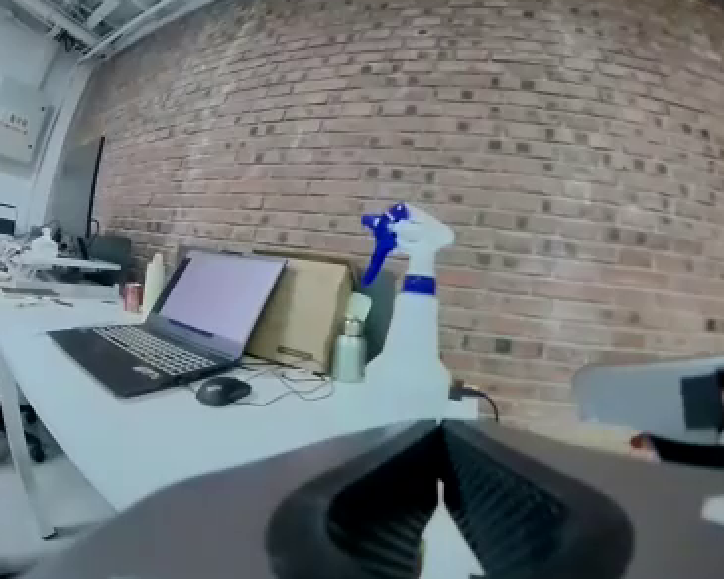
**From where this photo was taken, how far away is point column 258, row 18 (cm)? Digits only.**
115.3

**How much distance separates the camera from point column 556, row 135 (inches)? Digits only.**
27.0

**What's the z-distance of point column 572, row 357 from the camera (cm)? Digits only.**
66.4

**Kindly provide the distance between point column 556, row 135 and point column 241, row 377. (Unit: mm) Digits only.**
1008

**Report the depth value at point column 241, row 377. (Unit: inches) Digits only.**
22.2

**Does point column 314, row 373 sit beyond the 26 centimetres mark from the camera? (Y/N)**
Y

